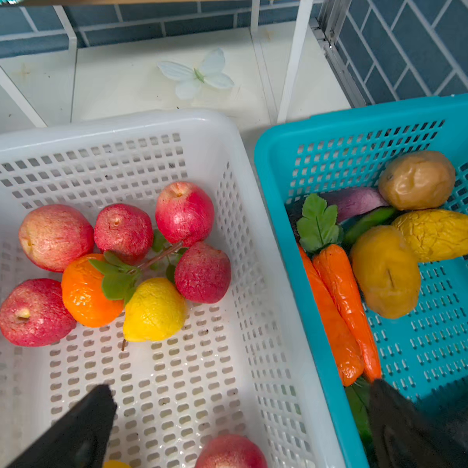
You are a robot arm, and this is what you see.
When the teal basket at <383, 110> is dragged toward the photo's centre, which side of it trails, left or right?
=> right
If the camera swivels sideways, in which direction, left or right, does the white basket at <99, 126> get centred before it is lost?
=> left
